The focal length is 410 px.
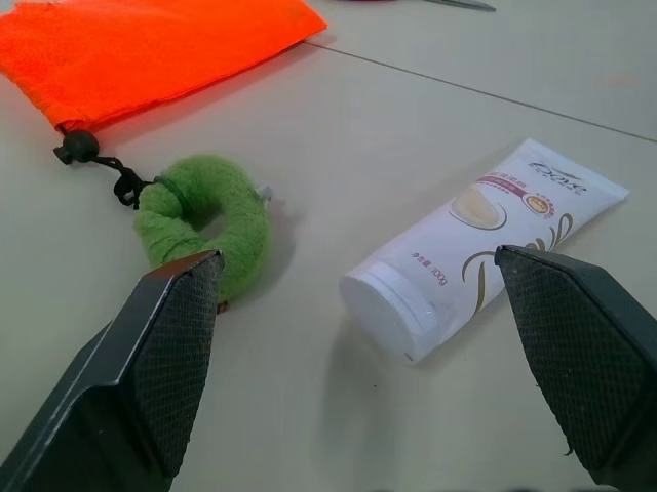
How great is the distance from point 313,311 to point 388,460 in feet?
0.199

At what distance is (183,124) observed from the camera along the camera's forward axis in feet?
0.800

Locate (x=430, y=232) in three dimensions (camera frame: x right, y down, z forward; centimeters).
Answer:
(4.5, -0.6, 17.1)

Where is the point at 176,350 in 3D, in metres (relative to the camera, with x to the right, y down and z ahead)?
(-0.026, 0.018, 0.070)

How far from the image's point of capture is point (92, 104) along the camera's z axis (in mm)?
221

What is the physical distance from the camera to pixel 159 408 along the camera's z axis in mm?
63

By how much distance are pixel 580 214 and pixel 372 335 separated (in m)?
0.127

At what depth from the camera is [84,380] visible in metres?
0.055

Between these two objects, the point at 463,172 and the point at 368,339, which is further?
the point at 463,172

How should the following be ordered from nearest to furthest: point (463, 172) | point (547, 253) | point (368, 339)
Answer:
point (547, 253), point (368, 339), point (463, 172)

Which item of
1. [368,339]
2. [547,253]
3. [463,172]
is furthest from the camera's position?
[463,172]

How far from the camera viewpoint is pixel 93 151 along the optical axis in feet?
0.694

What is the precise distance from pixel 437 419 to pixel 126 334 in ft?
0.373

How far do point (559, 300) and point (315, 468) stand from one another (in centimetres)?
9.2

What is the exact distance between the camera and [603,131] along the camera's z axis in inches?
10.15

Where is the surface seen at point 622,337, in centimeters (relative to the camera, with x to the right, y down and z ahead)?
(4.5, 1.4, 6.1)

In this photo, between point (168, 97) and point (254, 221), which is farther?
point (168, 97)

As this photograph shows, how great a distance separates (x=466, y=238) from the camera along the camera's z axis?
0.554 ft

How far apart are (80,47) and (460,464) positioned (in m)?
0.297

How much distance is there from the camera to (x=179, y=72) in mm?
252

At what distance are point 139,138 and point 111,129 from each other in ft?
0.065

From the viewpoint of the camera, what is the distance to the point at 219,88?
10.75 inches

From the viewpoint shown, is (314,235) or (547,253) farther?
(314,235)
